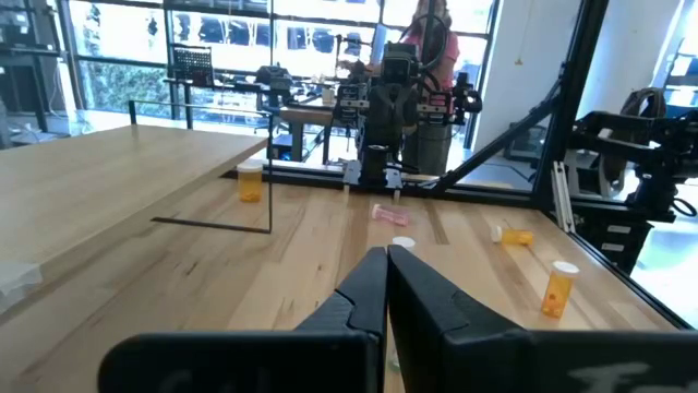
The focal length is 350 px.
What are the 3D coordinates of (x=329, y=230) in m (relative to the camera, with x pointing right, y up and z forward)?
(-0.036, -0.050, 0.568)

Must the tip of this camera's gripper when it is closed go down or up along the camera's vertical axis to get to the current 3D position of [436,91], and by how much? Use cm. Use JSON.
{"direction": "up", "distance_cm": 19.7}

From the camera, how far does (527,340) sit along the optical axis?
0.115ft

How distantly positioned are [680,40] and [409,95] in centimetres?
414.8

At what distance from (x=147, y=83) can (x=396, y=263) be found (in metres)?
4.578

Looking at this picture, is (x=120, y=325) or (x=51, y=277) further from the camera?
(x=120, y=325)

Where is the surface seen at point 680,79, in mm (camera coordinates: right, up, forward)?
(3090, 1139, 3307)

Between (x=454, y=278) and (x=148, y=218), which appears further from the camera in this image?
(x=454, y=278)

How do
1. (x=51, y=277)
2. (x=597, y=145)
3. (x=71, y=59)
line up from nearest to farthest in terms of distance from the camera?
(x=51, y=277), (x=597, y=145), (x=71, y=59)

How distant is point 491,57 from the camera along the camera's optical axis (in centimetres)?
357.9

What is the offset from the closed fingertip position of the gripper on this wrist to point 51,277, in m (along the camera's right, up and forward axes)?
(-0.154, -0.018, 0.058)

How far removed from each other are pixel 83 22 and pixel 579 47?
15.410 ft

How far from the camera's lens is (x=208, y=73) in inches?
148.26

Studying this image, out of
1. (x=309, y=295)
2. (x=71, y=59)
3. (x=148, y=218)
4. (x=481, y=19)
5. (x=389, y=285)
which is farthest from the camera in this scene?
(x=71, y=59)

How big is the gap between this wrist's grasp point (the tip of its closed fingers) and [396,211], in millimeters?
571

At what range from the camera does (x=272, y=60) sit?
3.681 metres

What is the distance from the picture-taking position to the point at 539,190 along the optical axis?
0.736 meters

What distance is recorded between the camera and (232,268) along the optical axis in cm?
44.4

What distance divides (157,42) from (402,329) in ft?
14.790

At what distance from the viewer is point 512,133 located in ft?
2.303

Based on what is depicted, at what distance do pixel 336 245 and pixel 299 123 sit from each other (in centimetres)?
162.2

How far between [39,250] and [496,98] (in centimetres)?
404.7

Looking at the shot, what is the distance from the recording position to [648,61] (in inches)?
129.28

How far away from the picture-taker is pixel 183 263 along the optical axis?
44.2 cm

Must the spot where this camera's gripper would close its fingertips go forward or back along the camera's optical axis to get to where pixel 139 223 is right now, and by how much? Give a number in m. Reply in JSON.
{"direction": "forward", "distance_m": 0.118}

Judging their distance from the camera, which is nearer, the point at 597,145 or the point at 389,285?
the point at 389,285

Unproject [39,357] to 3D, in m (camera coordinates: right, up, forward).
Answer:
(-0.261, -0.131, 0.292)
